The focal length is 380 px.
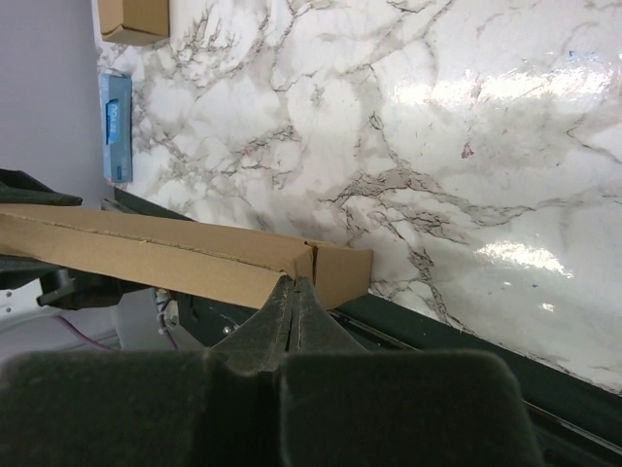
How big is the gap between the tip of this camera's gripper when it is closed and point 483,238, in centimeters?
12.6

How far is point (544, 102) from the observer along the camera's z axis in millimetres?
186

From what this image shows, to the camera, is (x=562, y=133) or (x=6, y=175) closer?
(x=562, y=133)

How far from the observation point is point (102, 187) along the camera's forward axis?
742 mm

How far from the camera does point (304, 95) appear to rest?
30.5cm

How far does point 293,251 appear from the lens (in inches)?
6.66

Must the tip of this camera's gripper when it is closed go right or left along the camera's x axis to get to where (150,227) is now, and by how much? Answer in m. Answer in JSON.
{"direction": "left", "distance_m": 0.082}

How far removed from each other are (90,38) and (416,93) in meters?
0.684

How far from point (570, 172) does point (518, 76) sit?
0.056 m

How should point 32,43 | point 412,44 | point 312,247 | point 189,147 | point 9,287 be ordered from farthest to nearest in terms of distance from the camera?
point 32,43, point 189,147, point 9,287, point 412,44, point 312,247

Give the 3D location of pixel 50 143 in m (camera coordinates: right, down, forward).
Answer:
(-0.468, -0.163, 0.669)

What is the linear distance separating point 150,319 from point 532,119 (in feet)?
2.073

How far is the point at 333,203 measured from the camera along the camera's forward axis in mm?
300

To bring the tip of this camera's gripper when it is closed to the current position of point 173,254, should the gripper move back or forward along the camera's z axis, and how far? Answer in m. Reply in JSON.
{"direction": "forward", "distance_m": 0.028}

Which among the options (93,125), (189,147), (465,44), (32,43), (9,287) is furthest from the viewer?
(93,125)

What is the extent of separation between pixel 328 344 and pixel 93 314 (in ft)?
2.792

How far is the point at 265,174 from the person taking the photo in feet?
1.175

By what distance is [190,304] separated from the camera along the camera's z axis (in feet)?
1.665

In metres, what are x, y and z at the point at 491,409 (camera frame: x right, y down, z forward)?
(0.014, 0.014, 0.031)

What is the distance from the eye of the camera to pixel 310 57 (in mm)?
295

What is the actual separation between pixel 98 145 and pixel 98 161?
0.029 m

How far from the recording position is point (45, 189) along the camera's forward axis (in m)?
0.248

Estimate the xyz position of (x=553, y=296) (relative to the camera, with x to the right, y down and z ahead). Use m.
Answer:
(0.125, 0.032, 0.196)

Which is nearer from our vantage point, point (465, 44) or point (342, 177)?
point (465, 44)

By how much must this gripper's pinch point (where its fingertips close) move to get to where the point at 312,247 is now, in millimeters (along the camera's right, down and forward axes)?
(6, -14, 31)

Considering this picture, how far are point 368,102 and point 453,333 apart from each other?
0.163 meters

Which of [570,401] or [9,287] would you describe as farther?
[9,287]
